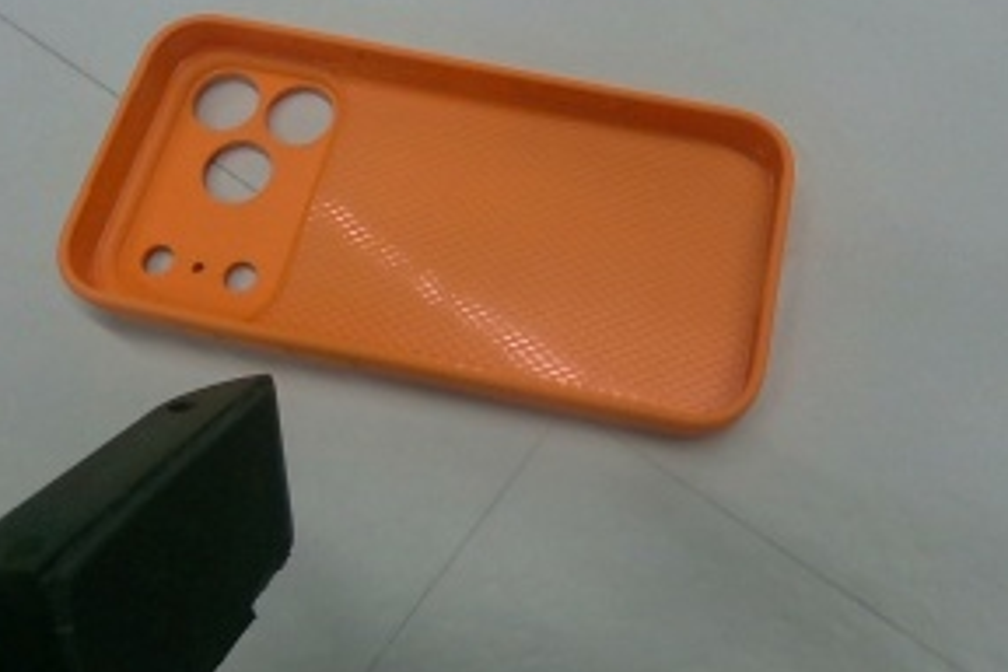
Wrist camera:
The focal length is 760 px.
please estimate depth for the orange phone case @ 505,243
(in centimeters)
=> It's roughly 17.4 centimetres from the lens.
